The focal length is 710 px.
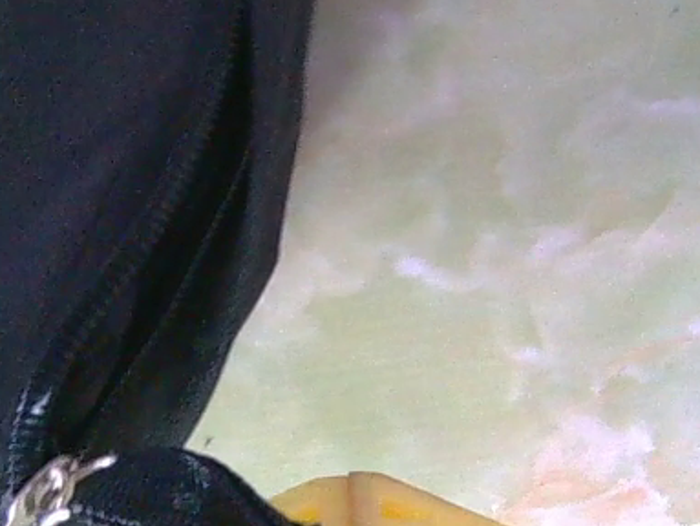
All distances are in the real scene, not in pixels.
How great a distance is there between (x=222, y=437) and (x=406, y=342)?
57mm

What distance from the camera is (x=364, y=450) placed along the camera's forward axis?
0.185 meters

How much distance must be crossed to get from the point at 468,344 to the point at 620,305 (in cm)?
3.7

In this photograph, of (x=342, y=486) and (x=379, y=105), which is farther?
(x=379, y=105)

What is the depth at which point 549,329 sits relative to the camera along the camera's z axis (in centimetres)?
17.3

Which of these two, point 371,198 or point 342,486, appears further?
point 371,198

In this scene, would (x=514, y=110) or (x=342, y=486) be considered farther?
(x=514, y=110)

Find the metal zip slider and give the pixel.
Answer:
(48, 492)

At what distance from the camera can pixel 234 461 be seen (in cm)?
19.3

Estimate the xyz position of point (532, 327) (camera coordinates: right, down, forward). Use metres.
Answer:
(0.044, 0.016, 0.174)

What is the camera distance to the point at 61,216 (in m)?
0.156

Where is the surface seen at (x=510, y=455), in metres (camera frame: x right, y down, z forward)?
(0.039, 0.047, 0.176)

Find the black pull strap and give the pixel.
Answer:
(203, 495)

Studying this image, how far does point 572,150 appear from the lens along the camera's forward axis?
0.557ft

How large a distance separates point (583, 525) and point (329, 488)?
11.0 centimetres

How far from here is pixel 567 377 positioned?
0.565 feet

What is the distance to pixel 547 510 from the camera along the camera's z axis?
0.175 metres

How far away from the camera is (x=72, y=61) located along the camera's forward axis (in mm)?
163
